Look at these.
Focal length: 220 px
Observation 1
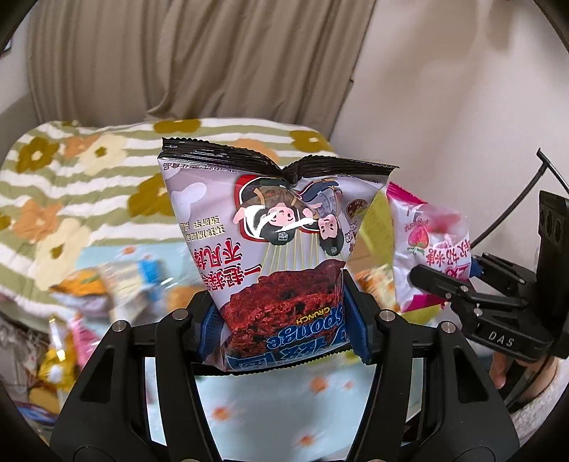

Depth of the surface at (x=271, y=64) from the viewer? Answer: That's 111.3cm.
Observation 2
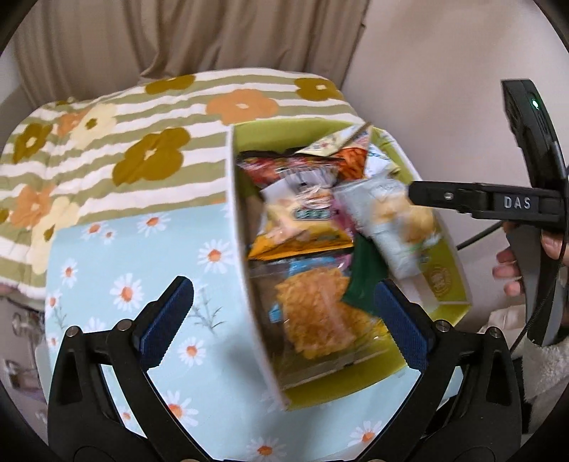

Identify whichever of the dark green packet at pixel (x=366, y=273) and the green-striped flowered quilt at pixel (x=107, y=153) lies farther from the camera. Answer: That would be the green-striped flowered quilt.
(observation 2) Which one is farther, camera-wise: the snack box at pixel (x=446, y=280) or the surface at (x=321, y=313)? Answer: The more distant is the snack box at pixel (x=446, y=280).
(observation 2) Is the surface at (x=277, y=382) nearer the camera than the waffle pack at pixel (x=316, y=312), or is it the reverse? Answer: That's the surface at (x=277, y=382).
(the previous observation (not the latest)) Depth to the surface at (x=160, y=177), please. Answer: It's about 80.1cm away.
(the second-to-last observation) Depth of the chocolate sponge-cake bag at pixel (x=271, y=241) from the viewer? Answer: Somewhere near 8.3cm.
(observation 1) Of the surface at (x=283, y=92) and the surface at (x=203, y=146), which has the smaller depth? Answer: The surface at (x=203, y=146) is the nearer one.
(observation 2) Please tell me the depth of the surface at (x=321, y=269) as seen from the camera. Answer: 22.5cm from the camera.
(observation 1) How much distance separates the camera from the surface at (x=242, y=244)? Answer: The camera is 8.1cm from the surface at (x=242, y=244).
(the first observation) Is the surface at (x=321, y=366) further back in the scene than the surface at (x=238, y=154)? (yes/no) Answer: yes
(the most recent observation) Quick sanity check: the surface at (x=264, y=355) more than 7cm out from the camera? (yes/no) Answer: yes
